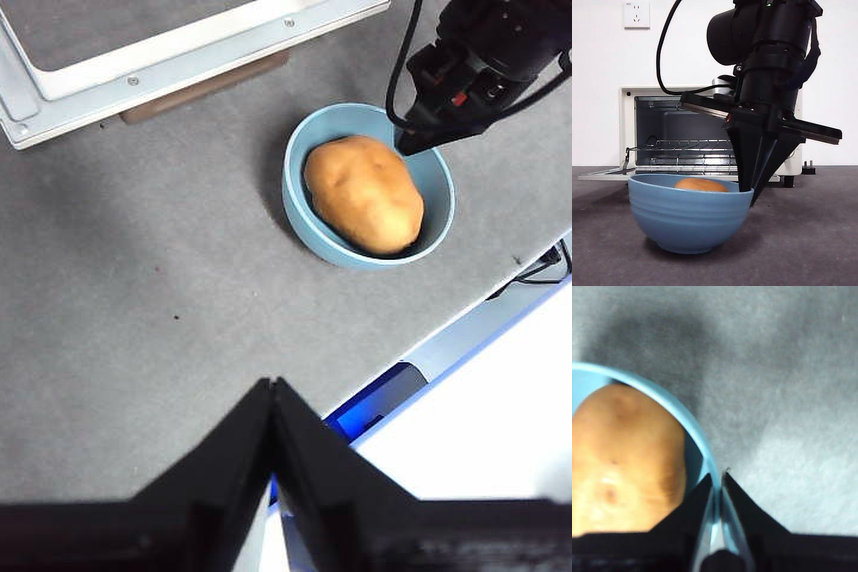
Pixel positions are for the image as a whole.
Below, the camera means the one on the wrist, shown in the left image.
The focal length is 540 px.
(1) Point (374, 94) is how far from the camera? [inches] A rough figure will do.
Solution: I'd estimate 17 inches.
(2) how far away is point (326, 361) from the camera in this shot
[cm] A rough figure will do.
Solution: Approximately 38 centimetres.
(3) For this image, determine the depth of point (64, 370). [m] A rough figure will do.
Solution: 0.34 metres or so.
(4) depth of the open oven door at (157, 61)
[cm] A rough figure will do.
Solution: About 36 centimetres.
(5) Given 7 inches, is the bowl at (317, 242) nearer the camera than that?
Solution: no
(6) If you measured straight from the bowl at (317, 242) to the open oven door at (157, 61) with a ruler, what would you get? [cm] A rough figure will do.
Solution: It comes to 16 centimetres.
